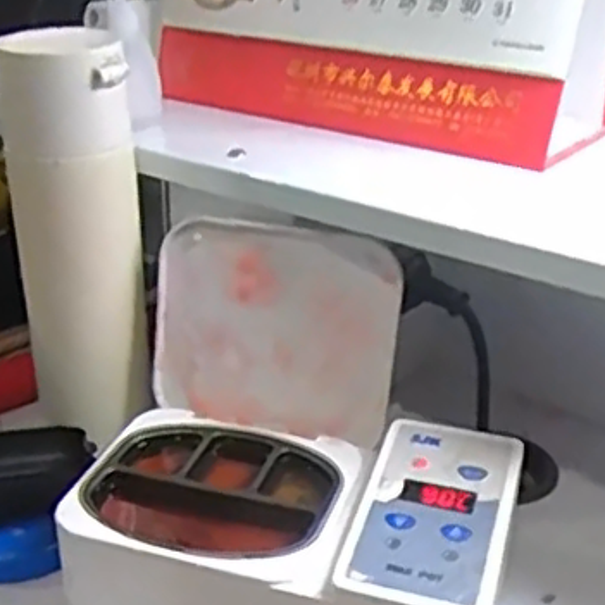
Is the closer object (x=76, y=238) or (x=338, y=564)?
(x=338, y=564)

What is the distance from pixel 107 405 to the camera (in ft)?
1.769

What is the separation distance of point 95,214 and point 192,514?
0.547 ft

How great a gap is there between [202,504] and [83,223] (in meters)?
0.163

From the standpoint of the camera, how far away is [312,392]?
19.34 inches

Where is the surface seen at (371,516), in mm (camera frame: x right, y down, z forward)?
(28, 90, 400)

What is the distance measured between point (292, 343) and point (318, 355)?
1.6cm

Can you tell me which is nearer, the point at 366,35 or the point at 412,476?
the point at 412,476

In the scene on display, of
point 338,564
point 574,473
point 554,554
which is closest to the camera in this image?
point 338,564

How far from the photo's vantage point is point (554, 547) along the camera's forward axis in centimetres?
48.3

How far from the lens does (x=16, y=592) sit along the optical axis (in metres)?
0.438

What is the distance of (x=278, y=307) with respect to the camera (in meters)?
0.494

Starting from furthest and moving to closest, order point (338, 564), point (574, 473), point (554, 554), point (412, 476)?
point (574, 473), point (554, 554), point (412, 476), point (338, 564)

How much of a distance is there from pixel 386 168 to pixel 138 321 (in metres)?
0.156

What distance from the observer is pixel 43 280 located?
518 mm

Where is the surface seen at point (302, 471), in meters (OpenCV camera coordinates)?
(0.000, 0.080, 0.452)

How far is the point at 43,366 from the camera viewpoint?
0.542m

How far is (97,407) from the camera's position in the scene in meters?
0.538

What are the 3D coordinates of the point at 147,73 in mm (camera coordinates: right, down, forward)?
(-86, -125, 538)

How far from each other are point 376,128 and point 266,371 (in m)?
0.144

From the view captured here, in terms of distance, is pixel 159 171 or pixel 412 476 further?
pixel 159 171

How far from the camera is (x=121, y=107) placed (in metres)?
0.482

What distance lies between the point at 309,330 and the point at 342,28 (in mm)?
163
